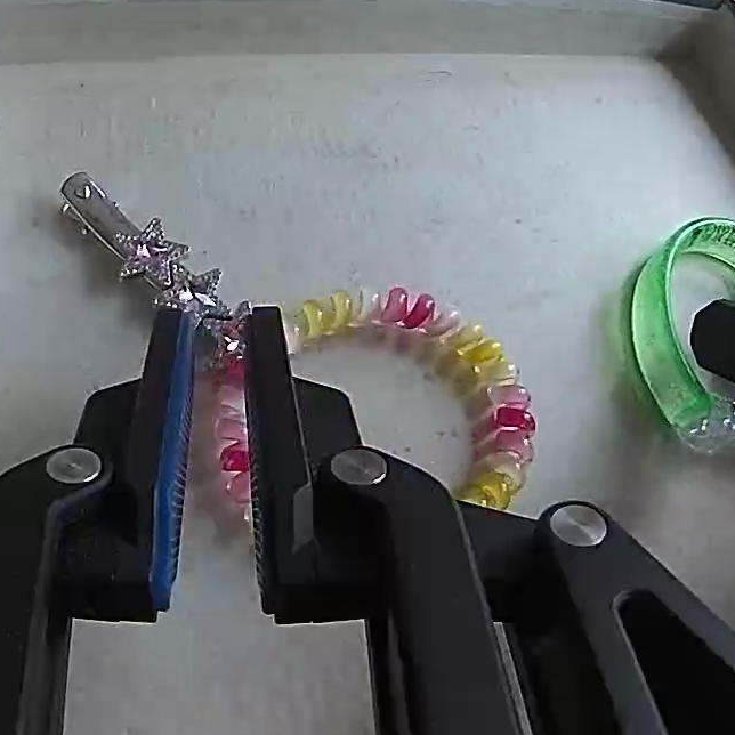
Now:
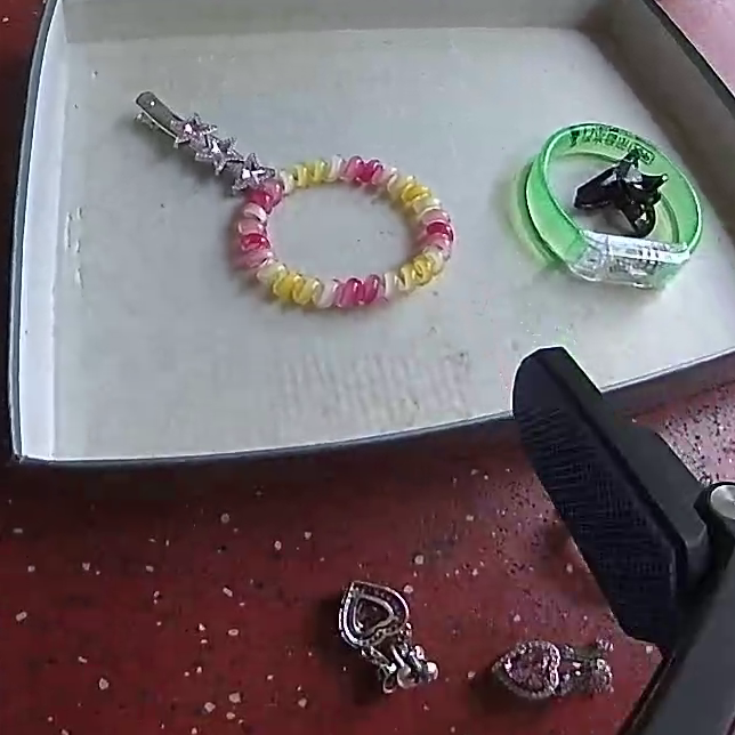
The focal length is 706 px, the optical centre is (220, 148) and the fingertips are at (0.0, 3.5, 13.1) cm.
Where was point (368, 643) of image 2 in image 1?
out of view
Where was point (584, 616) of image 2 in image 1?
out of view
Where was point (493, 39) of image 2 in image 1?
[561, 70]
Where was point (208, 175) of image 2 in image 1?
[171, 330]
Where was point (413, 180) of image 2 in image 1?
[481, 333]
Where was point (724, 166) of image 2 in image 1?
out of view
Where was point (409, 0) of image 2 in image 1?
[441, 14]
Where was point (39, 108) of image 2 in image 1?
out of view
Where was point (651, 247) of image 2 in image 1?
out of view
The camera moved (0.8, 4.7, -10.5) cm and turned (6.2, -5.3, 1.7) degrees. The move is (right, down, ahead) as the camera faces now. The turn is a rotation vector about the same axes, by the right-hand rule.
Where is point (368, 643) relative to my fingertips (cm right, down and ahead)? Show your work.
In image 1: out of view, so can't triangulate
Estimated depth ≈ 14.3 cm
Right of the camera ≈ 3.7 cm
Down from the camera ≈ 12.4 cm
From the fingertips = (right, down, depth) - fingertips = (3.7, 12.4, 14.3) - (0.0, 3.5, 13.1) = (3.7, 8.9, 1.2) cm
Between the fingers? no
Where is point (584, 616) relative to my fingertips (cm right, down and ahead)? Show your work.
In image 1: out of view, so can't triangulate
Estimated depth ≈ 14.6 cm
Right of the camera ≈ 10.2 cm
Down from the camera ≈ 13.1 cm
From the fingertips = (right, down, depth) - fingertips = (10.2, 13.1, 14.6) - (0.0, 3.5, 13.1) = (10.2, 9.6, 1.5) cm
Between the fingers? no
